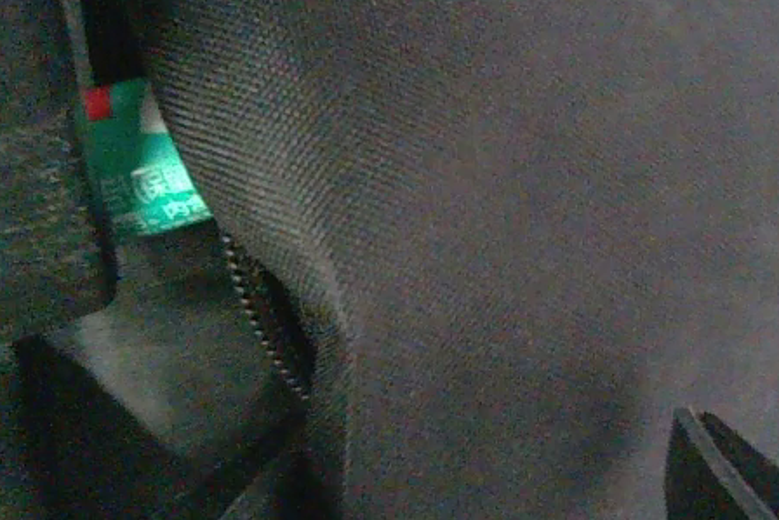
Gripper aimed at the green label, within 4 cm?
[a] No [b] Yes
[a]
